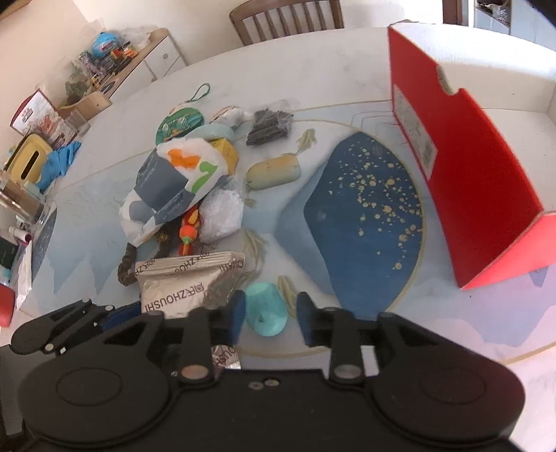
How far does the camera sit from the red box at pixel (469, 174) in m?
0.117 meters
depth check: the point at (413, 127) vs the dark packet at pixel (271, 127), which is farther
the dark packet at pixel (271, 127)
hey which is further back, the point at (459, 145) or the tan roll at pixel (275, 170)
the tan roll at pixel (275, 170)
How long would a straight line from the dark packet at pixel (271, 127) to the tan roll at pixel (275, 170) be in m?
0.059 meters
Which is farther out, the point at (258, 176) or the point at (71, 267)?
the point at (71, 267)
